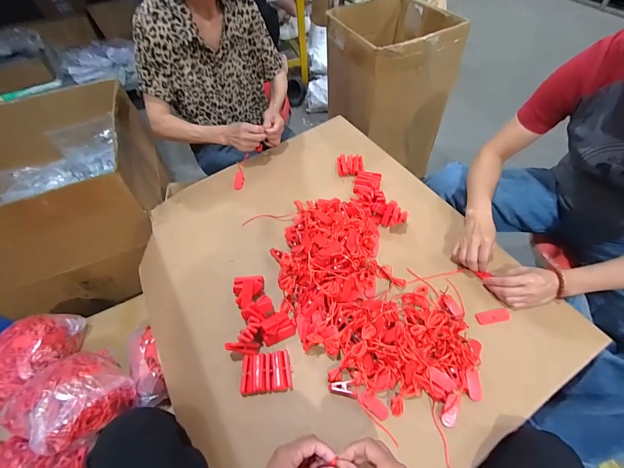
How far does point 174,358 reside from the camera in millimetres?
626

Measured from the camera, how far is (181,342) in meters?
0.623

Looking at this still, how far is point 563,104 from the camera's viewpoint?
61.7 cm

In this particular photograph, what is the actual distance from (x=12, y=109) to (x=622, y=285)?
5.510 ft

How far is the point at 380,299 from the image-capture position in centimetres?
61.7

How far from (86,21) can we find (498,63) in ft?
7.913

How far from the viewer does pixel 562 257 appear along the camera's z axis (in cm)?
80.8

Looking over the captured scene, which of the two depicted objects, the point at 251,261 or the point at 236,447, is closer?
the point at 236,447

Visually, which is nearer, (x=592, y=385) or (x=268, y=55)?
(x=592, y=385)

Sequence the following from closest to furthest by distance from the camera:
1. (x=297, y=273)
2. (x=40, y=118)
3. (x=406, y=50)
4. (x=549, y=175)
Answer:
1. (x=297, y=273)
2. (x=549, y=175)
3. (x=406, y=50)
4. (x=40, y=118)

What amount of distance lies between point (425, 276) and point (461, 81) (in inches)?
55.89

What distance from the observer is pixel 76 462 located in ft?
1.871

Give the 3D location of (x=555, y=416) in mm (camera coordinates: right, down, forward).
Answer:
(530, 399, 687)

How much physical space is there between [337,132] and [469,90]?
1040mm

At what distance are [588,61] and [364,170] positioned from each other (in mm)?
465

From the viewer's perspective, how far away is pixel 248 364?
54.4cm

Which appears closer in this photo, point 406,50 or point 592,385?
point 592,385

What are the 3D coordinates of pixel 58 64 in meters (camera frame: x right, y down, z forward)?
(-1.524, -1.020, 1.820)

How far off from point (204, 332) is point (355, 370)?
297 mm

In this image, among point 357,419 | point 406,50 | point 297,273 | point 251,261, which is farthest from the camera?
point 406,50

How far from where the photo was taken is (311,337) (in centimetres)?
54.0

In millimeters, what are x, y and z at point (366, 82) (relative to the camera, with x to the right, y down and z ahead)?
(168, -474, 960)

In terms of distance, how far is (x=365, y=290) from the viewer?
24.39 inches
